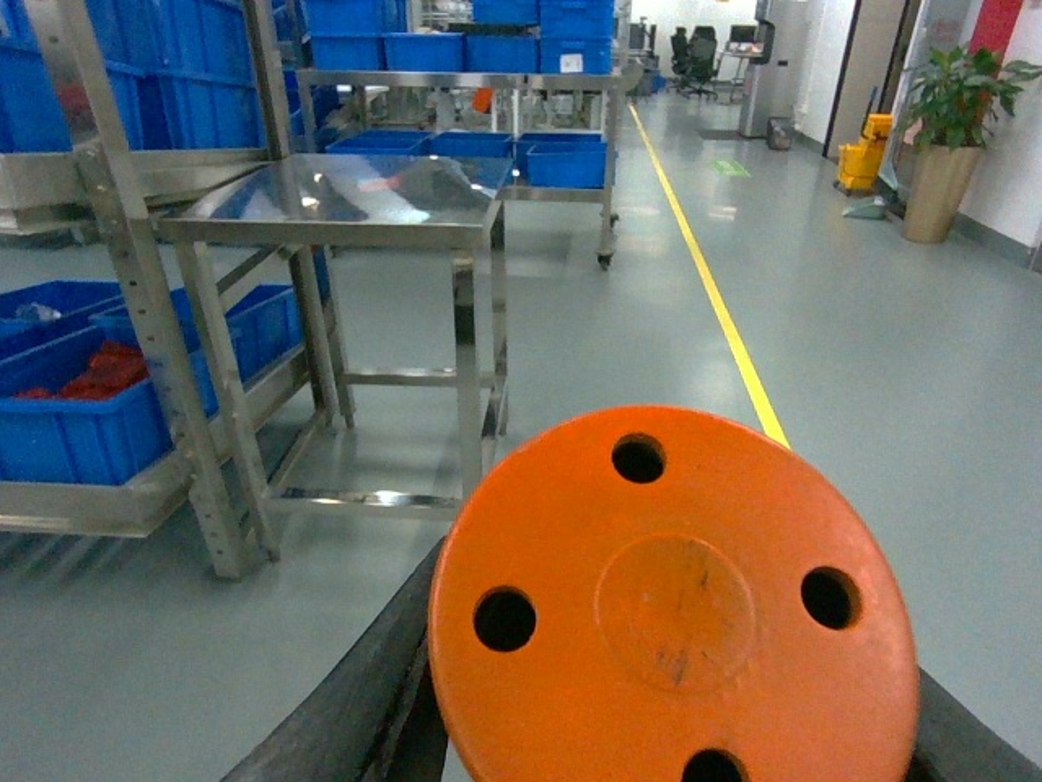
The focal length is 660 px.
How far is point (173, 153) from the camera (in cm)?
119.8
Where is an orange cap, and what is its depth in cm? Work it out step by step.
Location: (678, 613)
Opposite edges: (430, 593), (901, 593)
Size in the image = 901 - 430 = 471 px
Physical size ≈ 4.7 cm
Distance from the camera = focal length · physical size / size in the image = 660 · 4.7 / 471 = 6.6 cm
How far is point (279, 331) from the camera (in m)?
1.845
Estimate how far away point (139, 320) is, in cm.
109.3
